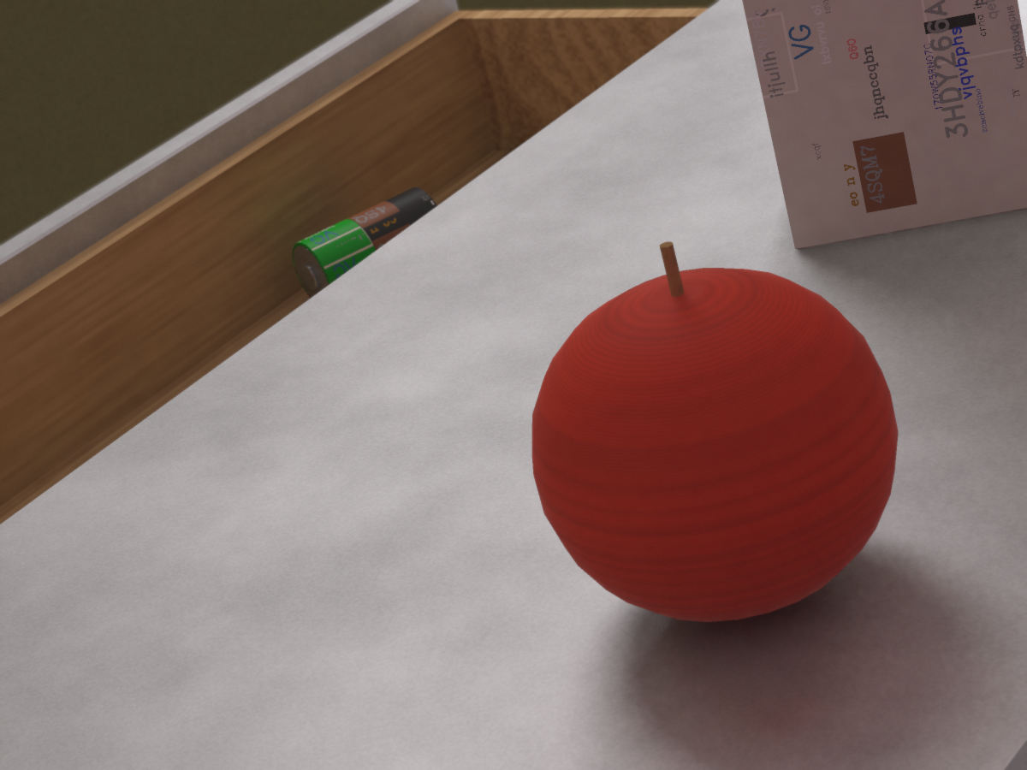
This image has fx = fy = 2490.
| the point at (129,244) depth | 83 centimetres |
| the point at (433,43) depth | 95 centimetres |
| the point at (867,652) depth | 46 centimetres |
